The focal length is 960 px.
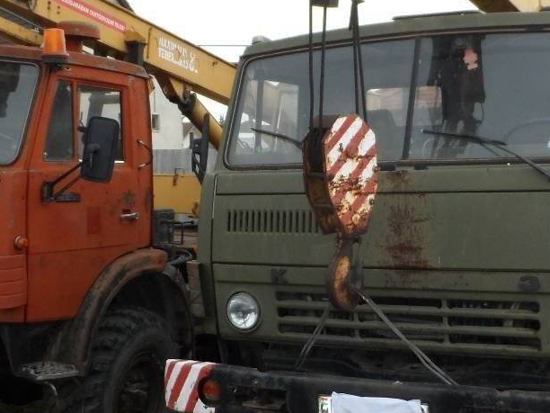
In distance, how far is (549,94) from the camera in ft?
12.9

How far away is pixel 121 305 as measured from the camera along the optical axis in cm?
579

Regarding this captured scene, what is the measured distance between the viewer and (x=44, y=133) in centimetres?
521

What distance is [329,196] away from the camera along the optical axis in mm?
3631

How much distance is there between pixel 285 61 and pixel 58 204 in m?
1.56

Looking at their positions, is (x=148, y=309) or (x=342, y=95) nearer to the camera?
(x=342, y=95)

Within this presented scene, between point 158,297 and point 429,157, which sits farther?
point 158,297

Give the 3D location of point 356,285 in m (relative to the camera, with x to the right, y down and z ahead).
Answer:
(0.33, 0.32, 3.83)

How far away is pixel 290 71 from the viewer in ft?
14.9

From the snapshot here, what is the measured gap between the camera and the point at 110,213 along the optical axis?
5683mm

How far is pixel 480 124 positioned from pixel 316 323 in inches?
42.9

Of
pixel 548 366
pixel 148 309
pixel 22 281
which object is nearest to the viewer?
pixel 548 366

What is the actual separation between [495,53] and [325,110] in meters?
0.81

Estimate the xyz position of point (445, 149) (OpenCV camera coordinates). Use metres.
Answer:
(0.72, -0.24, 3.99)

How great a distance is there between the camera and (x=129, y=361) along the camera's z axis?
556 cm

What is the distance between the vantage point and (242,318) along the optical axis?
429 centimetres

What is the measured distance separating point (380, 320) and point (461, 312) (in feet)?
1.16

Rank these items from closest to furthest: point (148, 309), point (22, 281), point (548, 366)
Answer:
point (548, 366) → point (22, 281) → point (148, 309)

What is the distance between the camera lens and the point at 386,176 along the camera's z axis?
13.1 ft

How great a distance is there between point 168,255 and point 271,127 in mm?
1899

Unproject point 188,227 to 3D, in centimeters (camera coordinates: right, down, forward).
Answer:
(-68, 16, 752)

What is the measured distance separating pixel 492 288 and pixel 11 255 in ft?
8.18
